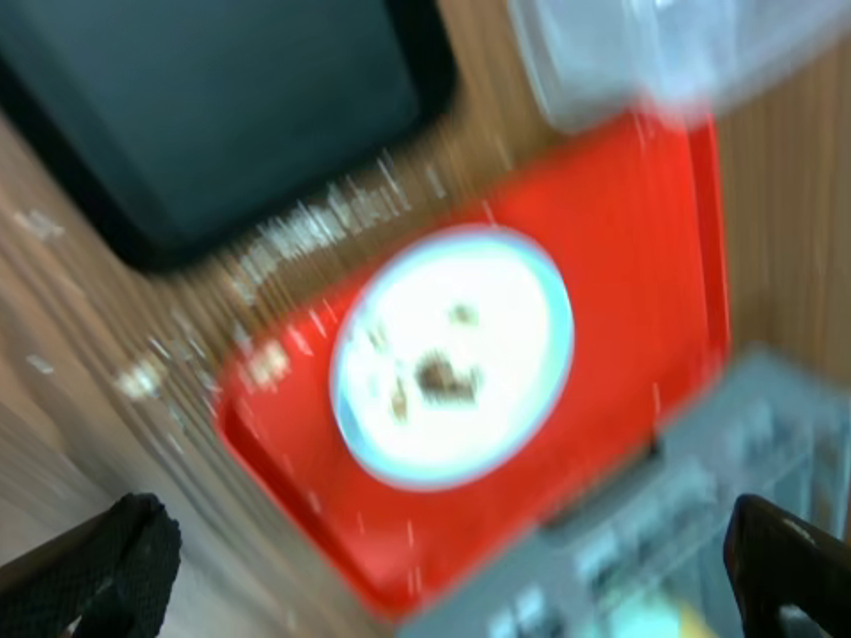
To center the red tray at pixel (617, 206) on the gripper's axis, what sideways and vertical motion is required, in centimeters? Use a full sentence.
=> To center the red tray at pixel (617, 206) on the tool axis, the gripper moves 12.5 centimeters right and 4.1 centimeters down.
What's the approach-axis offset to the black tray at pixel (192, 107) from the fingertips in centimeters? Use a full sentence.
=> Along the gripper's pointing direction, the black tray at pixel (192, 107) lies ahead of the fingertips by 22.1 centimeters.
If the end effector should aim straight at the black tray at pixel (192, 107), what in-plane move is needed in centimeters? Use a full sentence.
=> In the plane perpendicular to the gripper's axis, the tool must move to align with the black tray at pixel (192, 107) by 12.4 centimeters left and 4.3 centimeters up.
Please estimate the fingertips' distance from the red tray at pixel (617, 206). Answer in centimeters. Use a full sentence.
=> The red tray at pixel (617, 206) sits 37.8 centimeters from the gripper's fingertips.
